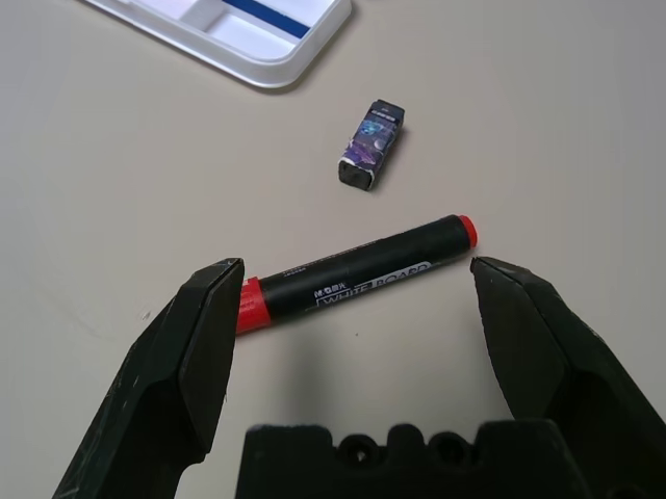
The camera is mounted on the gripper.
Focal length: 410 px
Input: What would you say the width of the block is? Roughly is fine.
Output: 18 millimetres
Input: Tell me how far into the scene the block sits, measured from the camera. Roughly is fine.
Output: 188 millimetres
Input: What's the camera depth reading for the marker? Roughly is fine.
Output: 161 millimetres
